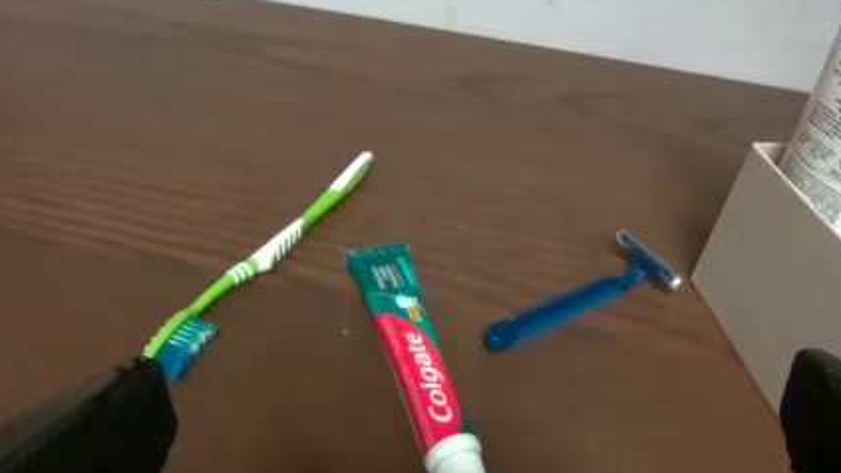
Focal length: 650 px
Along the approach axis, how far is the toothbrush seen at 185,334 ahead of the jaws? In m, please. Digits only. 0.145
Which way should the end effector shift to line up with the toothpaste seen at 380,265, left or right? left
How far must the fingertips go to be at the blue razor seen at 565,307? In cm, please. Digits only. 24.0
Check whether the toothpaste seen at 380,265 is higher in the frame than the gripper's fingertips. yes
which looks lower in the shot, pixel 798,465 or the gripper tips pixel 798,465
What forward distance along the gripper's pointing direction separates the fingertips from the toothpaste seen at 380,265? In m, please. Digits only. 0.197
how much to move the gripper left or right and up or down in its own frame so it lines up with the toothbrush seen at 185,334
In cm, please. 11.9 left; 11.8 down
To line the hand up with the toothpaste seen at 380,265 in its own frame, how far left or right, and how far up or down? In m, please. 0.041 left; 0.119 down
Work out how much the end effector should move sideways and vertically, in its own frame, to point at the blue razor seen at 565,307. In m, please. 0.052 right; 0.138 down
